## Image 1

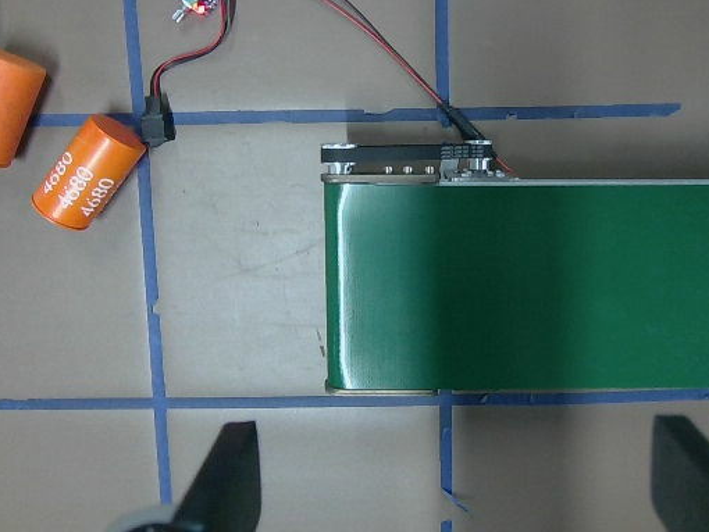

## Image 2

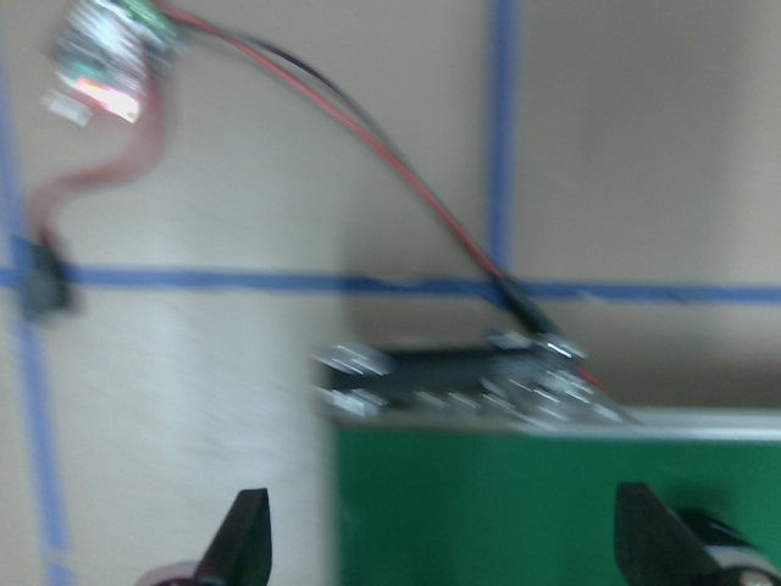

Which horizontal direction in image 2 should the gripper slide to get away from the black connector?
right

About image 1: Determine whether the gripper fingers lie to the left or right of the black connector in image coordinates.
right

